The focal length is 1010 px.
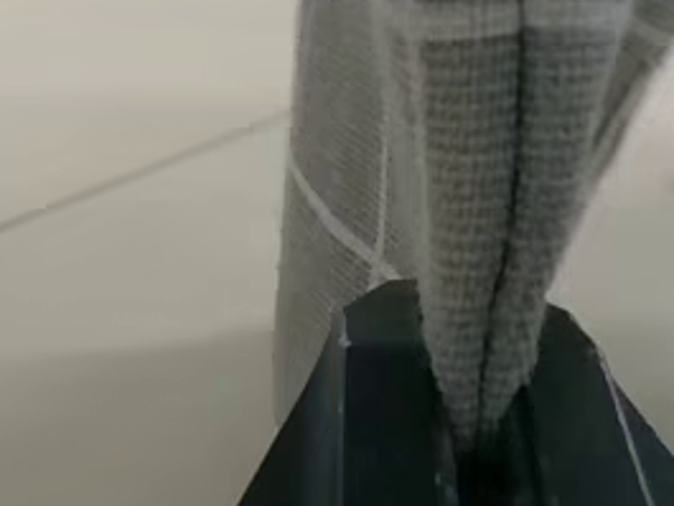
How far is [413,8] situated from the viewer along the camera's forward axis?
0.066m

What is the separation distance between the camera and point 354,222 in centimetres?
11.8

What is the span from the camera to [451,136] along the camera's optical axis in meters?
0.067

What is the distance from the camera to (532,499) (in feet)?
0.202

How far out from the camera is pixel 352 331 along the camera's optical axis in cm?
7.4

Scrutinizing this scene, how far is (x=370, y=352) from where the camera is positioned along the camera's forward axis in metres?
0.071

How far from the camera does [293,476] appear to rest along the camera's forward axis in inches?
2.56

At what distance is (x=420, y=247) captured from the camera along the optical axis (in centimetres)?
7.3

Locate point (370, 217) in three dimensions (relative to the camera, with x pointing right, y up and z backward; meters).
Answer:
(0.004, 0.004, -0.115)

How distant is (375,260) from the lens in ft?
0.378

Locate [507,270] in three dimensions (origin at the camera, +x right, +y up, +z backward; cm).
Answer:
(1.2, -0.1, -6.8)
